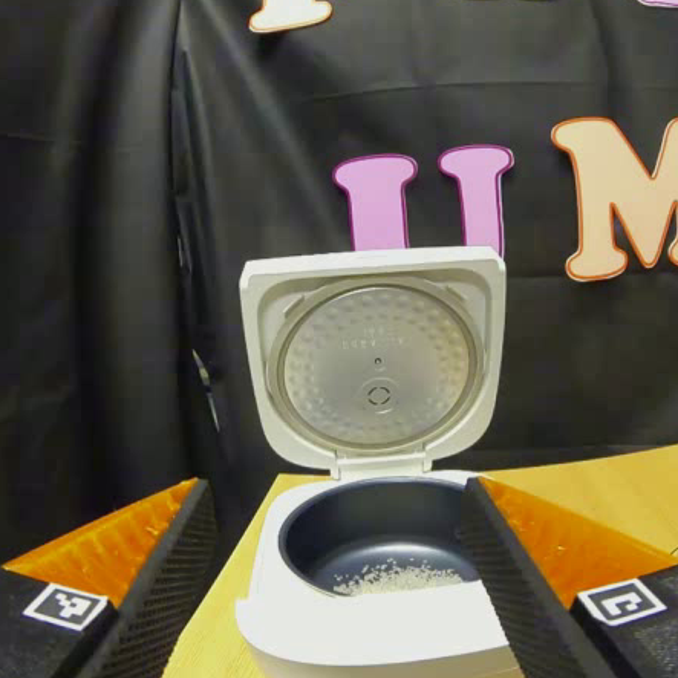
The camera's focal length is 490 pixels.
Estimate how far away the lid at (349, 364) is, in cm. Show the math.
Physical size ≈ 22.5 cm
Edge pixels: (251, 370), (499, 355)
Size in the image = √((499 - 251)² + (370 - 355)²) = 248 px
Distance = focal length · physical size / size in the image = 490 · 22.5 / 248 = 44.5 cm
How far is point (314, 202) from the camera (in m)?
0.852
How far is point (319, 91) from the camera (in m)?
0.835
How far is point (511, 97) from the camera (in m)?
0.729
